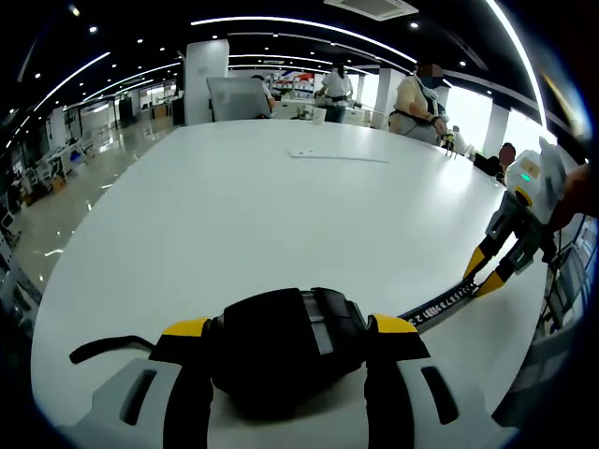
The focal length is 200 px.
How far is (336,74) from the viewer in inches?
77.37

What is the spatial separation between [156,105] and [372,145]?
17.568 ft

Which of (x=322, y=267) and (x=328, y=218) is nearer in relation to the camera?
(x=322, y=267)

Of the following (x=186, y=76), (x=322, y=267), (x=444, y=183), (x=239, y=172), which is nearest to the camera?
(x=322, y=267)

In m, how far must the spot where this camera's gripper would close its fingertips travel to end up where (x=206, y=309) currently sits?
0.093

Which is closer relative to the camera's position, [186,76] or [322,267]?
[322,267]

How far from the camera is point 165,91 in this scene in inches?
123.33

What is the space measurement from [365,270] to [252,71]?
684.8 centimetres

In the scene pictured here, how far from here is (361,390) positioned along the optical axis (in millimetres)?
112

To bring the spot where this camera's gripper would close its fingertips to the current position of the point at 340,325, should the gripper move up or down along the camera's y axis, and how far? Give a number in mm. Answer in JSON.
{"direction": "up", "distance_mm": 20}

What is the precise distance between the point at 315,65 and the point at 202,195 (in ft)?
22.313

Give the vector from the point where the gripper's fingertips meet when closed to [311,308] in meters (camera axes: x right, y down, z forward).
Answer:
(0.002, -0.027, -0.043)

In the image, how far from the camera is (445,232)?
281mm

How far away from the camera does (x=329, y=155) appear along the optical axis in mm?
499

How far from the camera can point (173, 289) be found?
16.2cm

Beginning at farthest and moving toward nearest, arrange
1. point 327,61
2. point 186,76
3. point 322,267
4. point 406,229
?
point 327,61 → point 186,76 → point 406,229 → point 322,267

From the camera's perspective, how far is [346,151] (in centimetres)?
55.9

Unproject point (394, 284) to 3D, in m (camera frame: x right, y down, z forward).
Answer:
(0.109, 0.063, 0.194)

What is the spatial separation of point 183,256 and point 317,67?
691.2 centimetres

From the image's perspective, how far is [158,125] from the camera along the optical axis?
3.263 meters

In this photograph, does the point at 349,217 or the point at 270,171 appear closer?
the point at 349,217

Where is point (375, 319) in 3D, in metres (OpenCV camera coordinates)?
(0.043, 0.050, 0.093)

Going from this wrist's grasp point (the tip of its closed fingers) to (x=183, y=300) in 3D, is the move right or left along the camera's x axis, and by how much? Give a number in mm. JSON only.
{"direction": "left", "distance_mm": 108}

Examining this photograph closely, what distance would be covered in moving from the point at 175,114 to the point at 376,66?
577.8 cm

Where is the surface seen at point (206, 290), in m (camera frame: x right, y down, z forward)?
(-0.085, 0.060, 0.169)

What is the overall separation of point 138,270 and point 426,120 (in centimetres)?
161.7

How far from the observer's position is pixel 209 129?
2.337 ft
